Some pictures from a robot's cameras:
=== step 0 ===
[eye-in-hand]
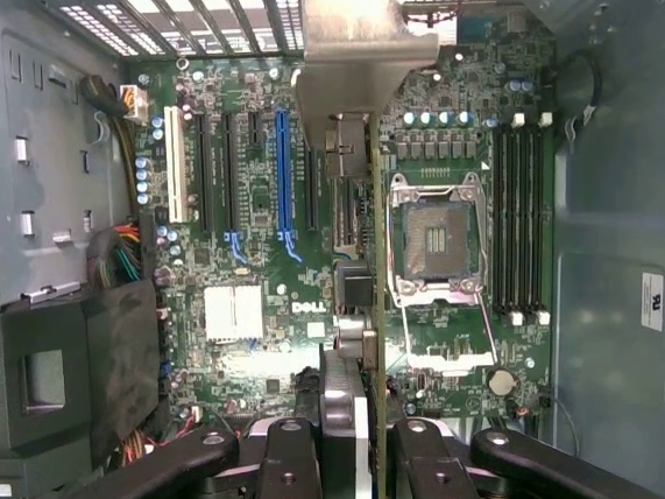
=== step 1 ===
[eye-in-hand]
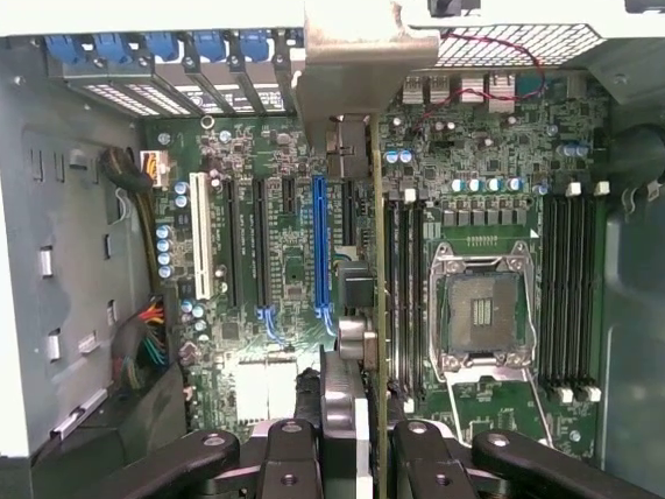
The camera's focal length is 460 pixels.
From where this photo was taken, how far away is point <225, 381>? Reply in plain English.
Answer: It's roughly 33.1 centimeters from the lens.
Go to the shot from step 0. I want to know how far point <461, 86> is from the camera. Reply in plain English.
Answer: Maybe 34.7 centimeters.
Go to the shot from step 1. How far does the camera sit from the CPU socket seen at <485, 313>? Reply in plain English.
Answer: Close to 33.3 centimeters.
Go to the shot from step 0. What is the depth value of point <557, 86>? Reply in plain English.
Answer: Around 34.4 centimeters.
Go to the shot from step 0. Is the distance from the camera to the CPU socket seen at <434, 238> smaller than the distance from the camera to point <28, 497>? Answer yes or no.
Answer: no
